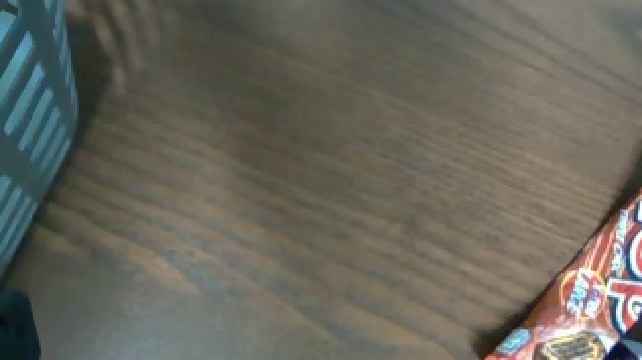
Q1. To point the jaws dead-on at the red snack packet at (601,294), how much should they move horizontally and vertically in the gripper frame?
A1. Right by 14.4 cm / down by 17.8 cm

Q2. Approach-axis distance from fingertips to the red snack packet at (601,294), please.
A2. Roughly 19.9 cm

